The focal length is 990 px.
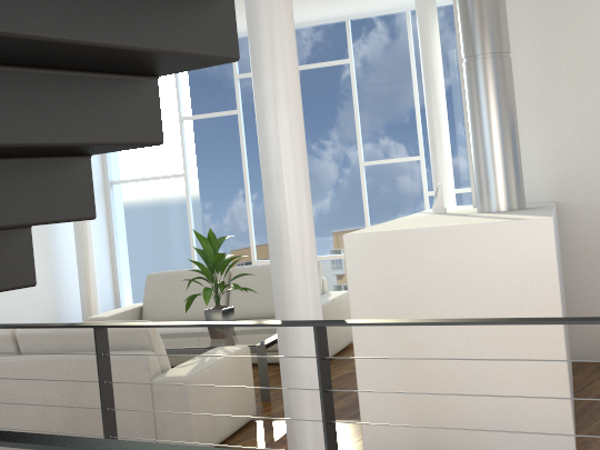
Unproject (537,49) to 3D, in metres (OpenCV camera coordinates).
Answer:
(1.25, -0.93, 5.29)

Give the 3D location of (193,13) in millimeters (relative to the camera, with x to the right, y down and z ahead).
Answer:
(-230, -458, 2115)

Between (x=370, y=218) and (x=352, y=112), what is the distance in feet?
2.91

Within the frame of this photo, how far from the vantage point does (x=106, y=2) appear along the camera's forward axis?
1873 mm

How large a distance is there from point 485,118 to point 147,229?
186 inches

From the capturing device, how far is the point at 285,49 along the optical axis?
119 inches

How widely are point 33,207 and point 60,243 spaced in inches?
225

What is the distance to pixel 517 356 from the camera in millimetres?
3570

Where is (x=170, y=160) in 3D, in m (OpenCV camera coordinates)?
(-1.14, -0.57, 8.62)

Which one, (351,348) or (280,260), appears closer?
(280,260)

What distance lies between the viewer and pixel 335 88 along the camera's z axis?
8.21 m

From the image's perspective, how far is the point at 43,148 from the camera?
2098mm

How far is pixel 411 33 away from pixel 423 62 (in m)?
1.11

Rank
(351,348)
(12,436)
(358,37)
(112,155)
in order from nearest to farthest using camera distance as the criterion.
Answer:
(12,436) < (351,348) < (358,37) < (112,155)

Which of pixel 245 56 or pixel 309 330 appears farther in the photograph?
pixel 245 56

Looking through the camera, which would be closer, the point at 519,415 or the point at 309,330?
the point at 309,330

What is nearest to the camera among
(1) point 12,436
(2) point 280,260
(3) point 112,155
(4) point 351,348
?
(1) point 12,436

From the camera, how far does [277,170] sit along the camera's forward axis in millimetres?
3018

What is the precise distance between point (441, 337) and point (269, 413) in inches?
51.1

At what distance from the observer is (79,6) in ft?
5.93

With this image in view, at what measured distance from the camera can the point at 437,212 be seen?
5073 mm

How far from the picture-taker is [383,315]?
368cm

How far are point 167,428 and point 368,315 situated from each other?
3.01 feet
